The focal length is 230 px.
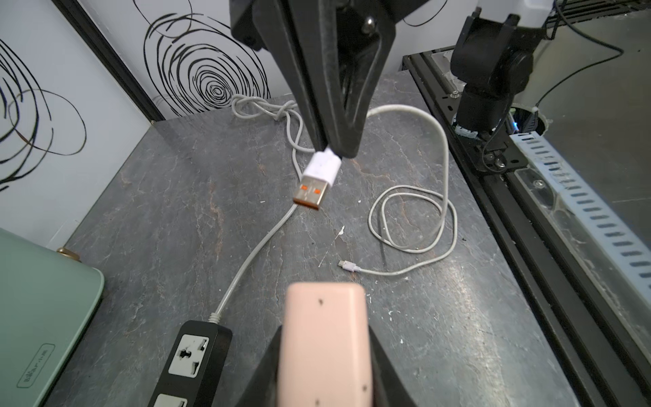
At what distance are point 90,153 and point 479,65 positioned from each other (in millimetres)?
759

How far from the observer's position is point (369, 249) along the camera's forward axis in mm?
302

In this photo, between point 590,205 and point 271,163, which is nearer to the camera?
point 590,205

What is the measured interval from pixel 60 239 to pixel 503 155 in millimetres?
801

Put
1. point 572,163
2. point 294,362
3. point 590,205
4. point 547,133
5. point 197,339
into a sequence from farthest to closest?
point 547,133
point 572,163
point 590,205
point 197,339
point 294,362

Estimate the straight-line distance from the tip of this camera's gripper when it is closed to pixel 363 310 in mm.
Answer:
34

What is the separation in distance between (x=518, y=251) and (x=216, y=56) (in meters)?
0.724

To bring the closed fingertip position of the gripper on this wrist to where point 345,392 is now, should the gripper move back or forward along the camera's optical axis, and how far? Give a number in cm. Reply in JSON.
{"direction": "back", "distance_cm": 3.6}

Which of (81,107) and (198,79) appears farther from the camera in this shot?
(198,79)

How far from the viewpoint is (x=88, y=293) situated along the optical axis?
0.306 meters

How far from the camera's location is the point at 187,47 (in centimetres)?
57.0

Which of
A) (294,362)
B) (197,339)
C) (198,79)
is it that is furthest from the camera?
(198,79)

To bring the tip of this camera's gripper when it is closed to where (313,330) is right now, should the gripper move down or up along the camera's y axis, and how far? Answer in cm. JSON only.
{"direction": "up", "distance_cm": 1.7}

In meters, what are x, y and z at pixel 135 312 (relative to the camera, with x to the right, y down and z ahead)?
(-0.259, 0.138, 0.313)

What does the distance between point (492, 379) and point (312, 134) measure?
25.8cm

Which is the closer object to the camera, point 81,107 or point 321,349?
point 321,349

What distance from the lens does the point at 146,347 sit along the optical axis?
0.926 ft

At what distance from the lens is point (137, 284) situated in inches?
13.37

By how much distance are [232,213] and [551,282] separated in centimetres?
42.7

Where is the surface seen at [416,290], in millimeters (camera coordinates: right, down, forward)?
(107, 91, 261)

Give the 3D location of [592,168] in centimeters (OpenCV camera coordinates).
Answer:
(35.9, -4.7, 30.3)

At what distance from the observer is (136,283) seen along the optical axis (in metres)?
0.341

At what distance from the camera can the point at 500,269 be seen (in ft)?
0.845

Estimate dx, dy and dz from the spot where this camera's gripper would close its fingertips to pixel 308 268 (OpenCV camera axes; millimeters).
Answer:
(-21, 28, 207)

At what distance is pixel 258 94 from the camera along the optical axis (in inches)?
25.75

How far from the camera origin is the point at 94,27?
1.731 feet

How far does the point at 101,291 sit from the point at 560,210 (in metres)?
0.615
